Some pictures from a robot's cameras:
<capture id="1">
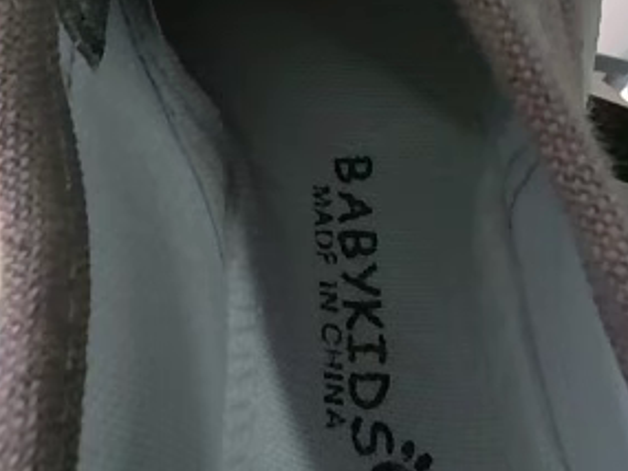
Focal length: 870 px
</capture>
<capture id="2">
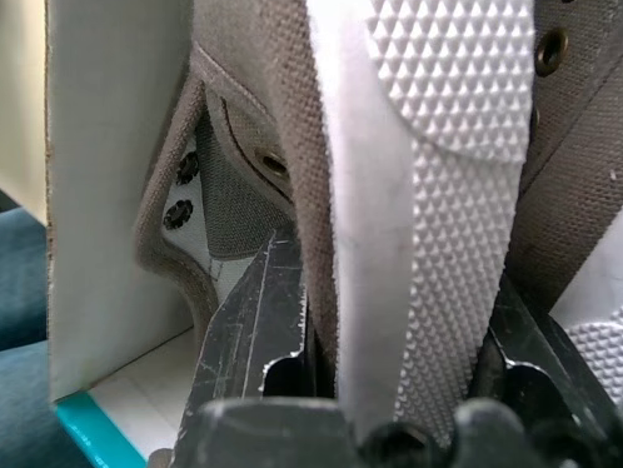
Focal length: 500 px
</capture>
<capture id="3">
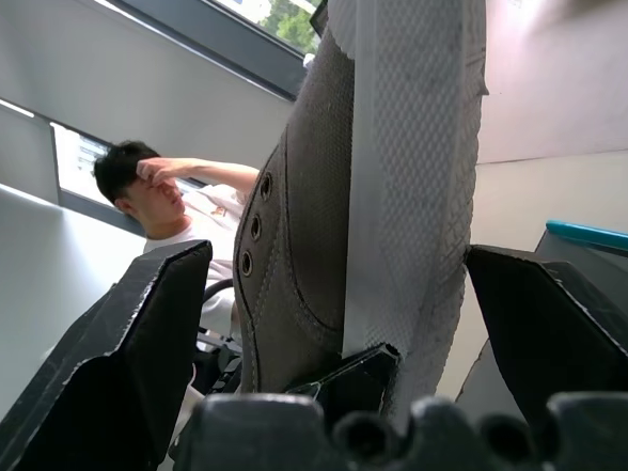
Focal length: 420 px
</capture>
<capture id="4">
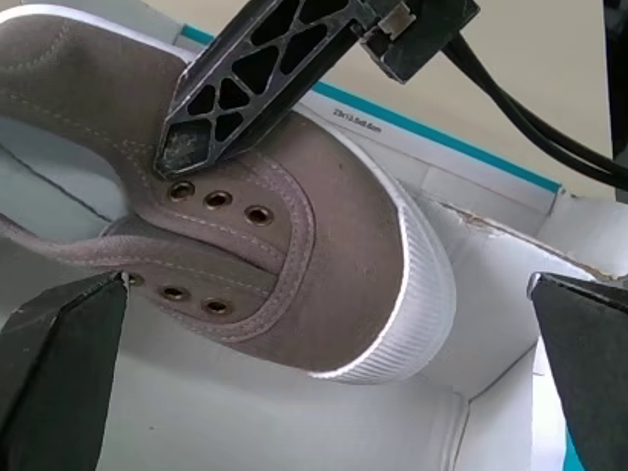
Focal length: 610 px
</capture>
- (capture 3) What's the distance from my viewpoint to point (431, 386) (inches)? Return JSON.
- {"estimate_in": 4}
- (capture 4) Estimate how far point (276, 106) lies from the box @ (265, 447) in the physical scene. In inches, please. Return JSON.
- {"estimate_in": 5}
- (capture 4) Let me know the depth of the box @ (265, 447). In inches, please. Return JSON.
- {"estimate_in": 9}
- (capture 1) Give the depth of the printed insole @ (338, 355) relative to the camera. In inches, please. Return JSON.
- {"estimate_in": 4}
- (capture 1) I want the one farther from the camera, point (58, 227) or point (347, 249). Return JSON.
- {"estimate": "point (347, 249)"}
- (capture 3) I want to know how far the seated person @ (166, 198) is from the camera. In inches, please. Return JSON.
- {"estimate_in": 37}
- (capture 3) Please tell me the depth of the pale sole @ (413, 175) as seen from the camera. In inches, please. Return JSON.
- {"estimate_in": 3}
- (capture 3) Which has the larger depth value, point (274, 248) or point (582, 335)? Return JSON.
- {"estimate": "point (274, 248)"}
